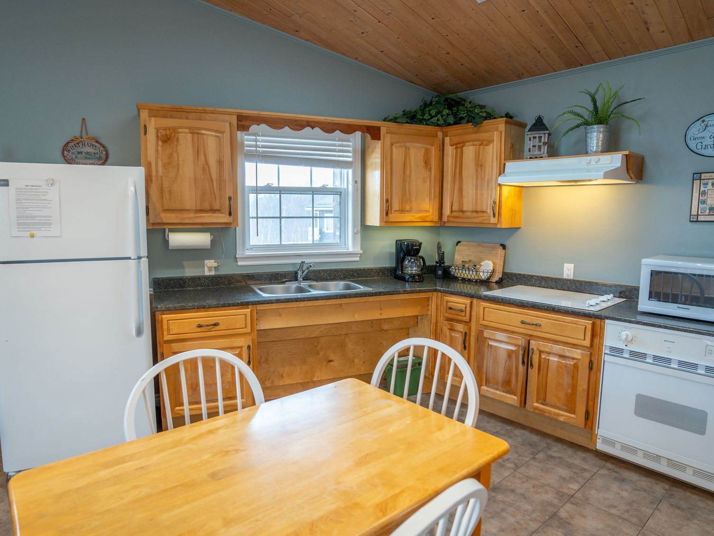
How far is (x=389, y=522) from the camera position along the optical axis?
1.06 meters

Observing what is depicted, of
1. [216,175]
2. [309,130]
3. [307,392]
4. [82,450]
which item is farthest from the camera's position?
[309,130]

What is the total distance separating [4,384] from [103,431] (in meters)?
0.54

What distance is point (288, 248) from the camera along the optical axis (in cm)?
366

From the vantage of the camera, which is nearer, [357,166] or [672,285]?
[672,285]

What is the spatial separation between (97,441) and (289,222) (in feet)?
6.39

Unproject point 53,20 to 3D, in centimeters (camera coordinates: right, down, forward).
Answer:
(-187, -152, 284)

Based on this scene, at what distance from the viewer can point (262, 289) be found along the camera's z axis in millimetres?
3424

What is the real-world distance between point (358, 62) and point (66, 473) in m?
3.41

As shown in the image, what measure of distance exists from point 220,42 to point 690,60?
294cm

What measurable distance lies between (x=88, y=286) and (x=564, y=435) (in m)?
2.92

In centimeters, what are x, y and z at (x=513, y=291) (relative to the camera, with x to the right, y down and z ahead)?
(107, 16, 333)

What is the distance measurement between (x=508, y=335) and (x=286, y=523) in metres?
2.38

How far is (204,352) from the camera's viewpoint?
68.6 inches

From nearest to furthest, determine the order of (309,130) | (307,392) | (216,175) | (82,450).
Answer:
(307,392)
(82,450)
(216,175)
(309,130)

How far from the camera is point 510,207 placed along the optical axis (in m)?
3.59

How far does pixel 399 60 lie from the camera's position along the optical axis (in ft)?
11.8

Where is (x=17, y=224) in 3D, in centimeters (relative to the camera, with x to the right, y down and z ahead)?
(-166, -21, 224)

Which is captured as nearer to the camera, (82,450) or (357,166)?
(82,450)

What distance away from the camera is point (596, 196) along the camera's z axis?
330 centimetres

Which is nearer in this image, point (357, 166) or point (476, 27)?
point (476, 27)

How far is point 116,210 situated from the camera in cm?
242

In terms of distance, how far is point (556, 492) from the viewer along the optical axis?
2.48 m
